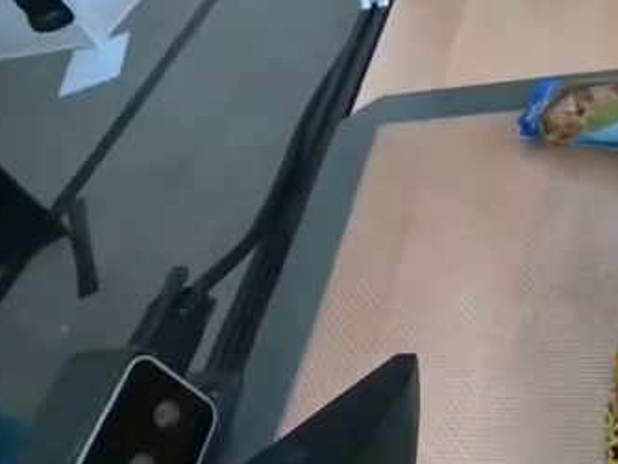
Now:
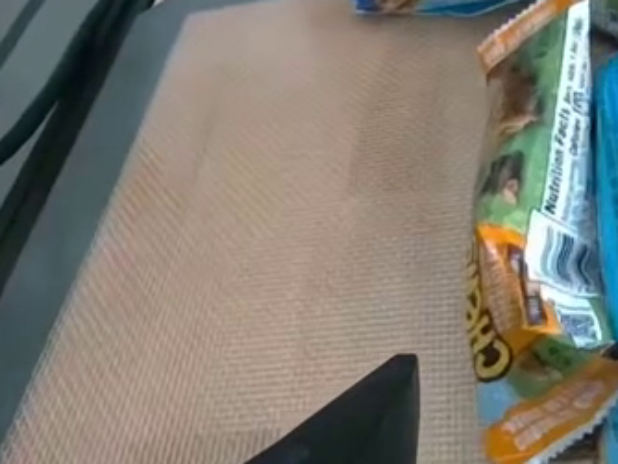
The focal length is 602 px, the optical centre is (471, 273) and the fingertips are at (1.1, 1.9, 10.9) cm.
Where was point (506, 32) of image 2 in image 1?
out of view
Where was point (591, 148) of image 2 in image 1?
out of view
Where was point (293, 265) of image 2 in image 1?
[474, 361]
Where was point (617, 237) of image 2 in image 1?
out of view
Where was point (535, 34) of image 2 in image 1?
out of view
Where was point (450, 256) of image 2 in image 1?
[597, 365]
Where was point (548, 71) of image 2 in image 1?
out of view
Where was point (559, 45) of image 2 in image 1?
out of view
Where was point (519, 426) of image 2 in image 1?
out of view
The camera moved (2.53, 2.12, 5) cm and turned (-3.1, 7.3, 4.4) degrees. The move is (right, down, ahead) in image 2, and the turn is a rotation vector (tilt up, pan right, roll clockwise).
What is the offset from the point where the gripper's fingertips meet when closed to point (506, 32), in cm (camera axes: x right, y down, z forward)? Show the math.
In image 1: out of view, so can't triangulate
Depth ≈ 16.1 cm
Right of the camera = (x − centre x) × depth / focal length = (506 − 471) × 16.1 / 602 = 0.9 cm
Down from the camera = (y − centre y) × depth / focal length = (32 − 273) × 16.1 / 602 = -6.4 cm
Offset = (right, down, depth) − fingertips = (0.9, -6.4, 16.1) − (1.1, 1.9, 10.9) = (-0.2, -8.3, 5.2) cm
Is that point where the fingertips would close? no
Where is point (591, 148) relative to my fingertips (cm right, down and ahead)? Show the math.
In image 1: out of view, so can't triangulate
Depth ≈ 14.6 cm
Right of the camera = (x − centre x) × depth / focal length = (591 − 471) × 14.6 / 602 = 2.9 cm
Down from the camera = (y − centre y) × depth / focal length = (148 − 273) × 14.6 / 602 = -3.0 cm
Offset = (right, down, depth) − fingertips = (2.9, -3.0, 14.6) − (1.1, 1.9, 10.9) = (1.8, -4.9, 3.7) cm
Is that point where the fingertips would close? no
